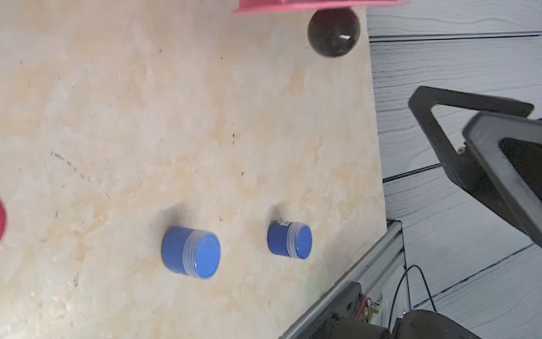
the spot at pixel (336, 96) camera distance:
612 millimeters
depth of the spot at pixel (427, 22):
748 millimeters
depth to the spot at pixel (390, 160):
755 millimeters
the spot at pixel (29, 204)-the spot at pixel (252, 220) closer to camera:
the spot at pixel (29, 204)
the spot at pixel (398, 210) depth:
788 millimeters
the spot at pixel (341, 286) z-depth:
610 millimeters
